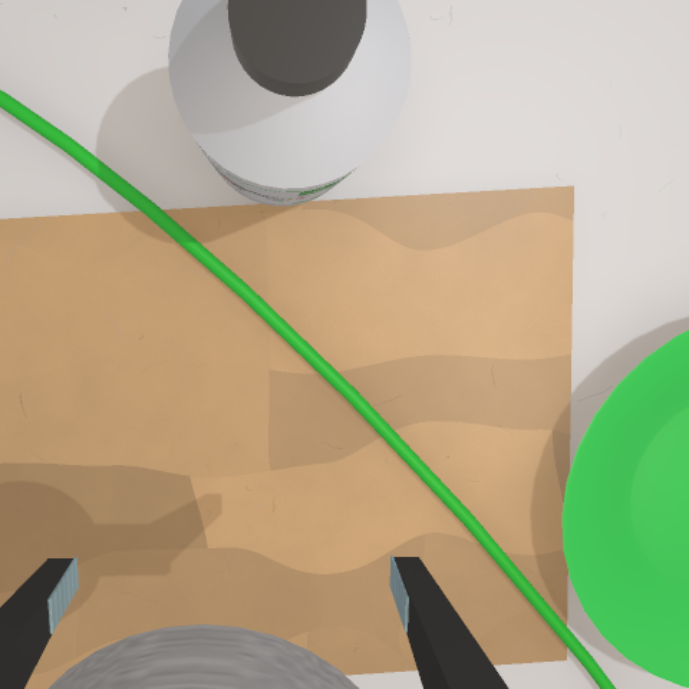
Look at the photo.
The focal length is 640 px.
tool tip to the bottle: 116 millimeters
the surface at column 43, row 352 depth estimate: 287 millimeters
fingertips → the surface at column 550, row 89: 241 millimeters
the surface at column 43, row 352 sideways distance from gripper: left by 94 millimeters
